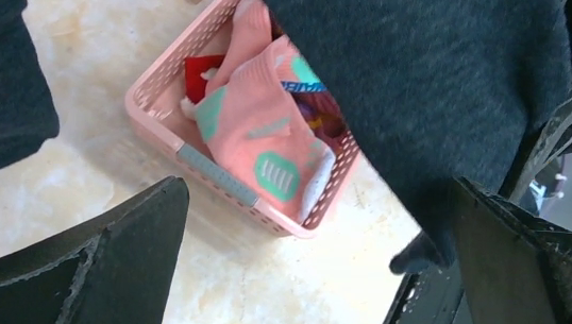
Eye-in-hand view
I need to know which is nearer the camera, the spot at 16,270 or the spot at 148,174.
The spot at 16,270.
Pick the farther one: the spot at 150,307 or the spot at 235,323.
The spot at 235,323.
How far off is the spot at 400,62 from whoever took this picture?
About 128 millimetres.
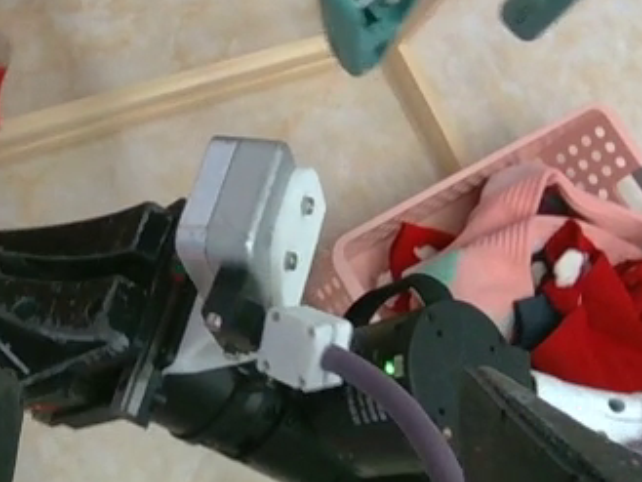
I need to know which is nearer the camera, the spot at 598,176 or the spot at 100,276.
The spot at 100,276.
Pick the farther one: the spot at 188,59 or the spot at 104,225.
The spot at 188,59.
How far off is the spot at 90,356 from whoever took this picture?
About 283 millimetres.
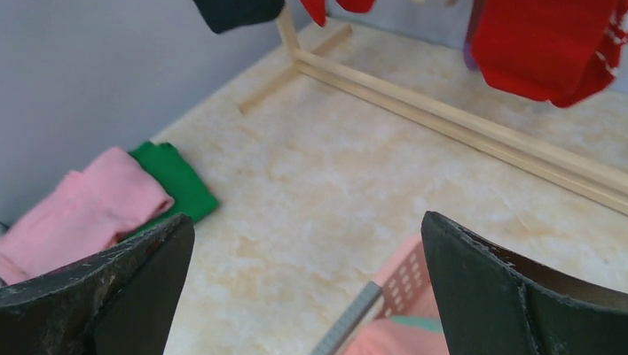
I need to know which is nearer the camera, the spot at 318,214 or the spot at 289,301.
The spot at 289,301.
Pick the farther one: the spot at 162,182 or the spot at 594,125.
The spot at 162,182.
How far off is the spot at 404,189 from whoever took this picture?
About 470 millimetres.
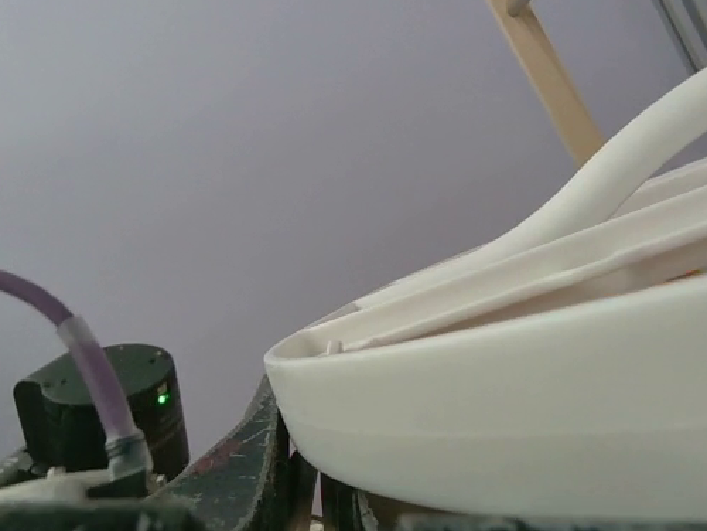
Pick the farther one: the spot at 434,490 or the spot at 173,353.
The spot at 173,353.
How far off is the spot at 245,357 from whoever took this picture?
About 692 millimetres.
